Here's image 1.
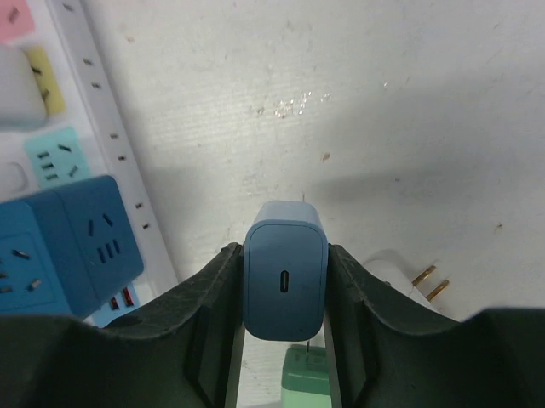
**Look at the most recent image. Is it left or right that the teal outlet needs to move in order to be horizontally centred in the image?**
Right.

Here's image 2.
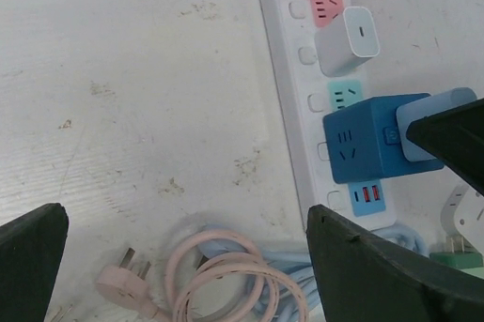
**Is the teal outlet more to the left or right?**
Right.

